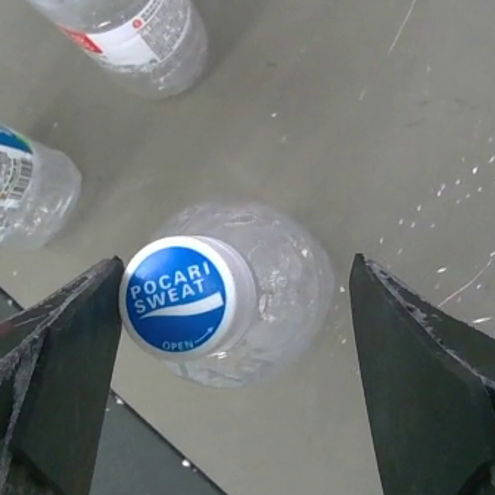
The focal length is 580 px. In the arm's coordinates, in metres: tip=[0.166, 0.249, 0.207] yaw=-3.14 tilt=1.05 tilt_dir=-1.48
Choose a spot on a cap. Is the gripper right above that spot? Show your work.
Cap: at (187, 298)
Going straight down, the gripper lands at: (237, 270)
Gap right in the picture ≈ -0.008 m
Gap up in the picture ≈ -0.008 m
Picture right, in the arm's axes = (cos(yaw), sin(yaw)) = (cos(-3.14), sin(-3.14)) = (-1.000, -0.002)
Picture up, in the arm's axes = (-sin(yaw), cos(yaw)) = (0.002, -1.000)
Move = gap right × picture right + gap up × picture up = -0.008 × (-1.000, -0.002) + (-0.008) × (0.002, -1.000) = (0.008, 0.008) m
Target = tip + move = (0.166, 0.249) + (0.008, 0.008) = (0.174, 0.257) m
Length of the move = √(0.008² + 0.008²) = 0.011 m
Lined up (within 0.02 m)? 0.011 < 0.02, so yes
